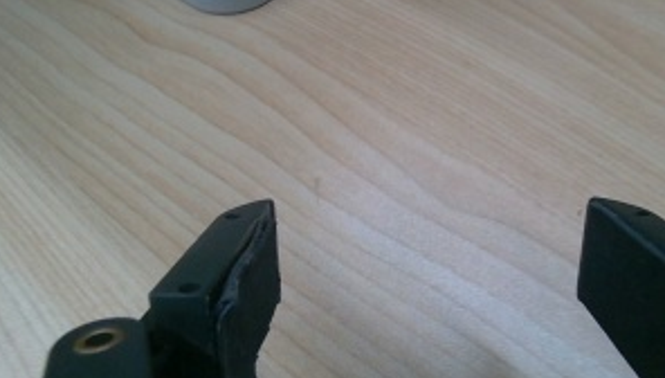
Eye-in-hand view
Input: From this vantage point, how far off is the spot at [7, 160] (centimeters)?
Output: 16.9
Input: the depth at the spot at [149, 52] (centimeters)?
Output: 19.5
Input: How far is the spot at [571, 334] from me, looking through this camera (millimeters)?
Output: 125
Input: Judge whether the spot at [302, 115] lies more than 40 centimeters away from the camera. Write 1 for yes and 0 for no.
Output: 0
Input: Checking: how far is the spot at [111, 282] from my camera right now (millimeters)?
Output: 143
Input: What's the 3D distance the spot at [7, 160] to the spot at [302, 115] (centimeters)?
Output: 9.5
